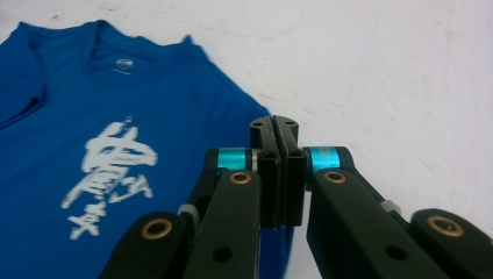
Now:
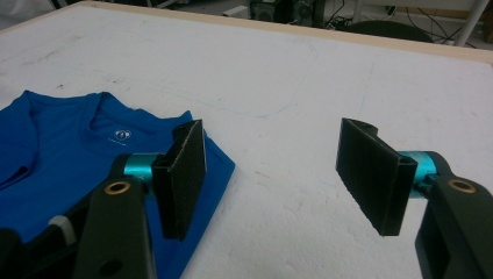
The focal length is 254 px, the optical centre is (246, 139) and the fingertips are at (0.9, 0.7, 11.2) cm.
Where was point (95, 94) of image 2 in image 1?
[92, 23]
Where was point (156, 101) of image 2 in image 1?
[155, 28]
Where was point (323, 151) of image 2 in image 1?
[330, 72]
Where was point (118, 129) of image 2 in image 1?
[119, 58]
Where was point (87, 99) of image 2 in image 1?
[85, 29]
